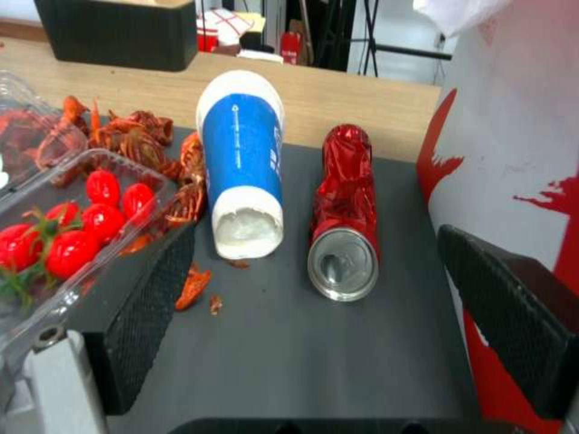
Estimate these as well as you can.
(1) Estimate the extra distance from the camera to the surface at <56, 64> compared with the surface at <224, 281>. (Unit: inches)
Solution: 10.0 inches
(2) Please verify whether the lens is less than 5 inches from the tipped blue paper cup at <245, 163>.
Solution: no
(3) Would the crushed red drink can at <345, 211> be farther from the viewpoint than the red-and-white takeout bag at <512, 120>?
Solution: yes
(4) For this image, determine the depth of the surface at <244, 376>. (Unit: inches)
Solution: 7.7 inches
(5) Quick one: depth of the surface at <69, 331>? (Unit: inches)
Solution: 2.6 inches
(6) Say whether the surface at <70, 163> is located less than 19 inches from the camera that shot this.
Solution: yes
(7) Which object, the surface at <338, 325> or the surface at <515, 322>, has more distance to the camera?
Solution: the surface at <338, 325>
